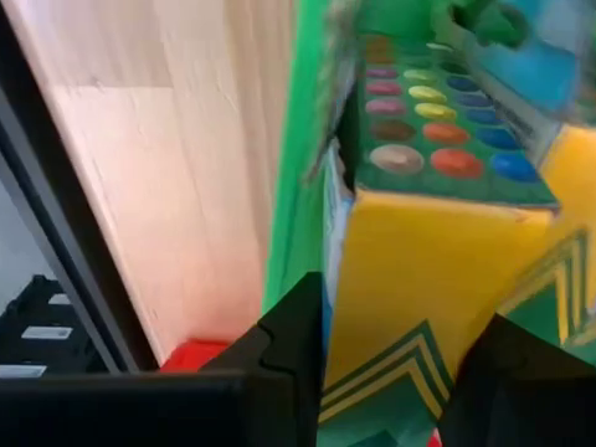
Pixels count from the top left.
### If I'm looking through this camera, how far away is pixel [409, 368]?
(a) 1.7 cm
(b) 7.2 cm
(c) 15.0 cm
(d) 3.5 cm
b

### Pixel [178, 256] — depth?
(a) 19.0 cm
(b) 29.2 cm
a

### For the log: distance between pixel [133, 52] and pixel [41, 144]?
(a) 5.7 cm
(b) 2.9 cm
a

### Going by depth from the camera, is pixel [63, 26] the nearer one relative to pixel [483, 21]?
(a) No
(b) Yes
a

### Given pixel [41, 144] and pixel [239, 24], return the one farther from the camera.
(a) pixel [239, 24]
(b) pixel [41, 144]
b

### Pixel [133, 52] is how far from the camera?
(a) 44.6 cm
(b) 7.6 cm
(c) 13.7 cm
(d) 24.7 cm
c

